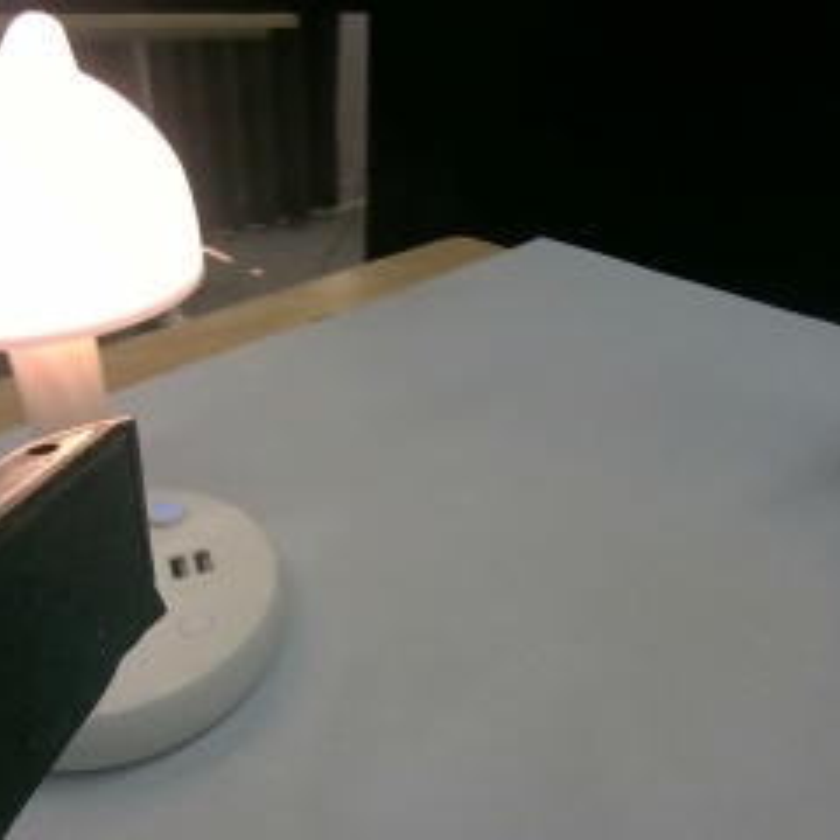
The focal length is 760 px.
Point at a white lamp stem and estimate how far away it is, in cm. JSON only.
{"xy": [57, 369], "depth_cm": 21.1}
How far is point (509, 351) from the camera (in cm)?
50.8
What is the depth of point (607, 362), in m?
0.50
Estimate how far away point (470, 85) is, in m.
1.07
